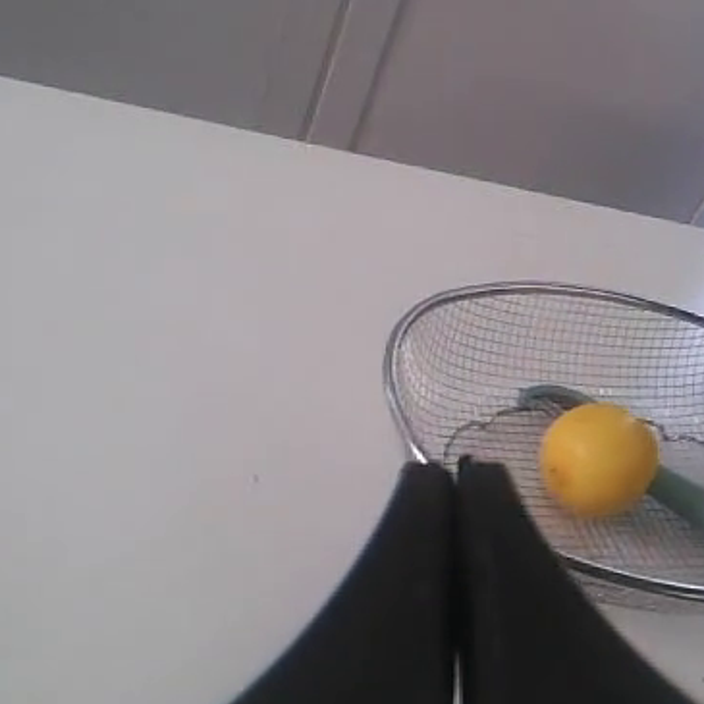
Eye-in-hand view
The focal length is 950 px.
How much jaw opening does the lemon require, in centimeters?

~5.9 centimeters

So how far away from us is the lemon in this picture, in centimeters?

~45.8 centimeters

